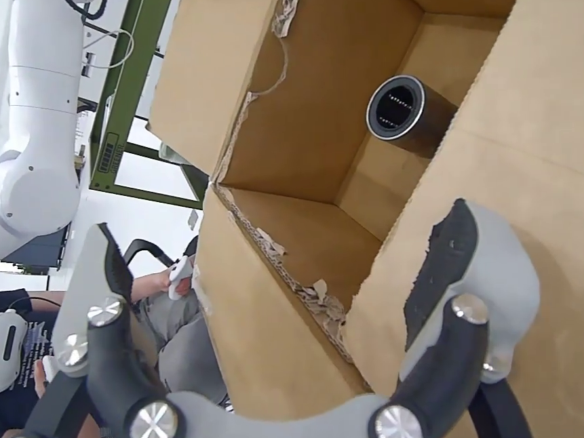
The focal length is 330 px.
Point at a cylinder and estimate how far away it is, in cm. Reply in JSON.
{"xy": [413, 118], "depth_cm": 23.2}
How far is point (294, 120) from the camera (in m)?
0.301
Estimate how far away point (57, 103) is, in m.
0.415
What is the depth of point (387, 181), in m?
0.329
